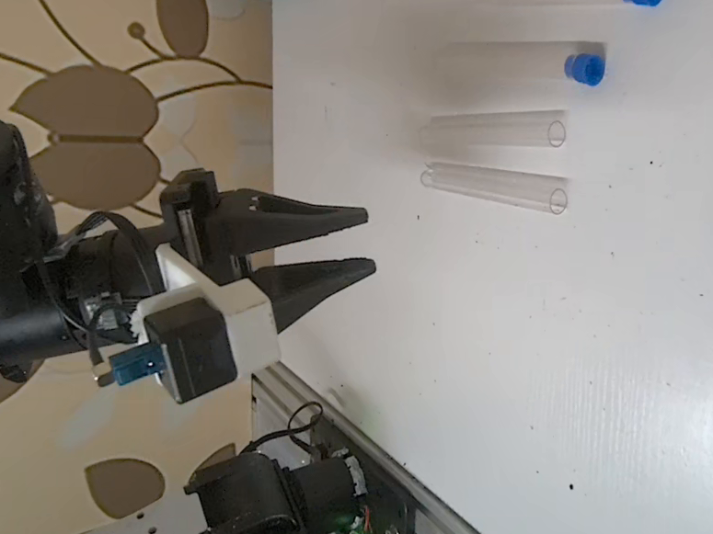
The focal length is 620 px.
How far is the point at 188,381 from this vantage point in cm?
29.1

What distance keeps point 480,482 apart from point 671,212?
0.25 meters

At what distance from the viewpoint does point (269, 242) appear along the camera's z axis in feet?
1.26

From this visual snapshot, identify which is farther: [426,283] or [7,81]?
[7,81]

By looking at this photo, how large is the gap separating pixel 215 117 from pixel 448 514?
0.54 metres

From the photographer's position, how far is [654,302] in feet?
0.99

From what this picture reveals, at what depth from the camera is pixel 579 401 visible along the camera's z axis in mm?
359

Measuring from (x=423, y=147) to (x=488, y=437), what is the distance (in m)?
0.21

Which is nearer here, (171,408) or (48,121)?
(48,121)

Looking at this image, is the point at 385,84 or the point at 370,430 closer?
the point at 385,84

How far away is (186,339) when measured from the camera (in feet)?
0.93

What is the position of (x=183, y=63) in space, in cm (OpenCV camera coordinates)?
(-19.6, -22.9, 78.6)

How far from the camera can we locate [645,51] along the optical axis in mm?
292

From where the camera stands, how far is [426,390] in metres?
0.51

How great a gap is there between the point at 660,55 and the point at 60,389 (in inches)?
29.89

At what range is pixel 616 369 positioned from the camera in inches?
12.98

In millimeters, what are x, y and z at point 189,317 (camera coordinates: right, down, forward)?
(-68, 19, 289)

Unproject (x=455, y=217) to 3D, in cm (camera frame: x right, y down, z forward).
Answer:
(7.6, -3.5, 44.6)

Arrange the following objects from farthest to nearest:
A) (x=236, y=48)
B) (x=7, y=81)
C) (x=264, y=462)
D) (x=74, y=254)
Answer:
(x=236, y=48) → (x=7, y=81) → (x=264, y=462) → (x=74, y=254)

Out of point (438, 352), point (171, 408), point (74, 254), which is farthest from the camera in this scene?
point (171, 408)

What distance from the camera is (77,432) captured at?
32.84 inches

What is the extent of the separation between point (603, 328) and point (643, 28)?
6.10 inches

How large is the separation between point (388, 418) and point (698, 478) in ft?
1.01
